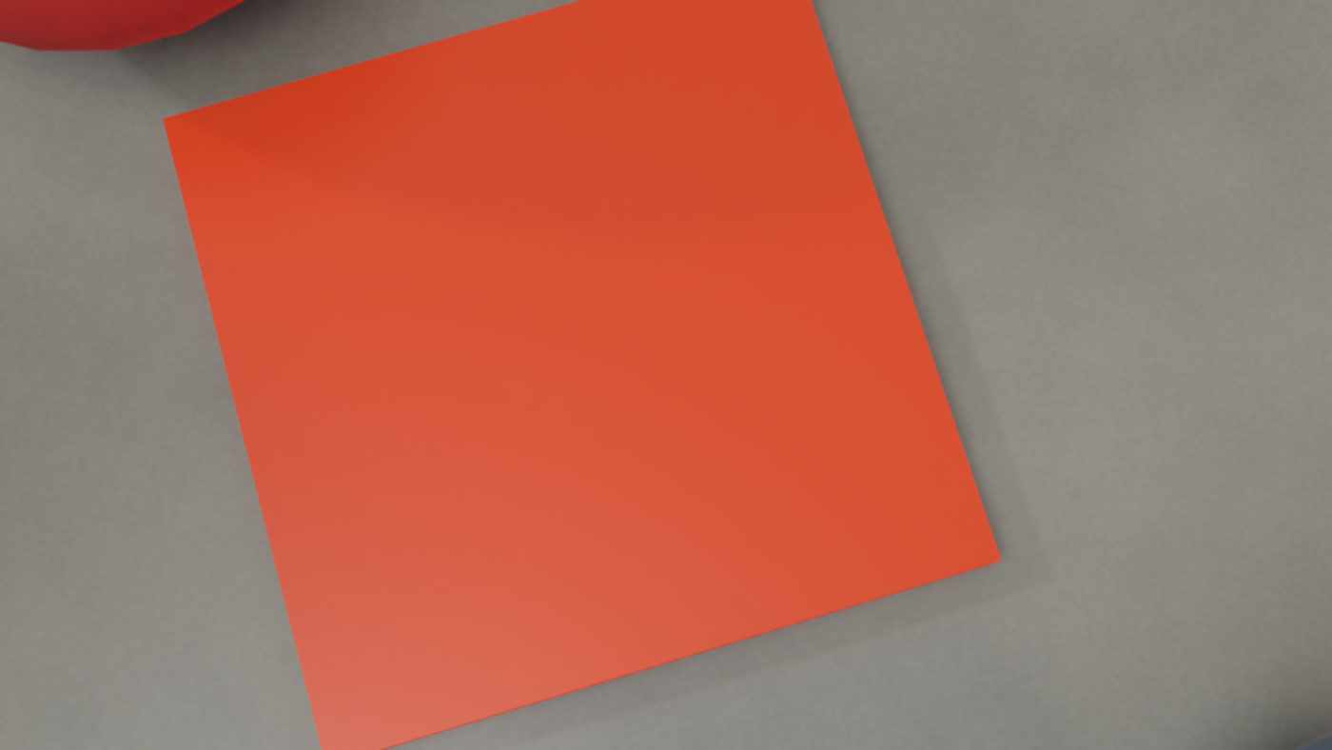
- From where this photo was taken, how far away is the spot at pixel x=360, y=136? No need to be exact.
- 21 cm
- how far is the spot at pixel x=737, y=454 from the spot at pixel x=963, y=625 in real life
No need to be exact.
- 4 cm
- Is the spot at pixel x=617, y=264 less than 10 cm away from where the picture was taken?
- no
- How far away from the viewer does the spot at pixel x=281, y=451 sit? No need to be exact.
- 21 cm
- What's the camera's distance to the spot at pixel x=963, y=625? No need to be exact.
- 21 cm
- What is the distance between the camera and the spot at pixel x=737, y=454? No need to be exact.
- 21 cm
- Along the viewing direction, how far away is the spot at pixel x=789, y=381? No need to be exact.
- 21 cm
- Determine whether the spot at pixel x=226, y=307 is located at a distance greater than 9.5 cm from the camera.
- yes
